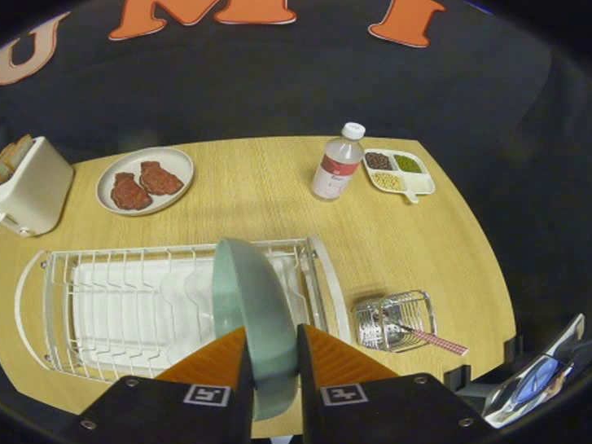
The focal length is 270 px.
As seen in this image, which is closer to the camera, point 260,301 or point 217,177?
point 260,301

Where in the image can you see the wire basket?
(392, 322)

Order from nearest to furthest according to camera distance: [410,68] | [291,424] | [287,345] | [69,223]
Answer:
1. [287,345]
2. [291,424]
3. [69,223]
4. [410,68]

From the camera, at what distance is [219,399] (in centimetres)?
6.4

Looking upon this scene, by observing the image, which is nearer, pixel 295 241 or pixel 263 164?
pixel 295 241

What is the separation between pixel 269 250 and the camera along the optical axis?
408 mm

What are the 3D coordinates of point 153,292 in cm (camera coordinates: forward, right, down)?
(34.8, -21.4, 12.1)

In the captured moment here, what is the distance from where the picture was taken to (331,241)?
0.448 m

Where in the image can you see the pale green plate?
[253,309]

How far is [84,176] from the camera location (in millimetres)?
438

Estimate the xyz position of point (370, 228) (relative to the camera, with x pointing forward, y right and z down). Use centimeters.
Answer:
(47.5, 13.7, 1.2)

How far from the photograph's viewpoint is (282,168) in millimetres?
512

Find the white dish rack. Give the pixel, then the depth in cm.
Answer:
(132, 309), 33.0 cm

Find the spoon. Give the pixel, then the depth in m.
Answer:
(428, 337), 0.275 m

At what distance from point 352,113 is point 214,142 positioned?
0.318m

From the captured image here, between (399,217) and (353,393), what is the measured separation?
473 mm

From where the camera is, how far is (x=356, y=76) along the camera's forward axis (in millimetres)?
476

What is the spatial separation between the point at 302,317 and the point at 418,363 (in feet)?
0.757

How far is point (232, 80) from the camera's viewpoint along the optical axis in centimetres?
44.4

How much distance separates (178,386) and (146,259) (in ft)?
1.185

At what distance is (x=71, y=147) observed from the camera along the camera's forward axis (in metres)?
0.450
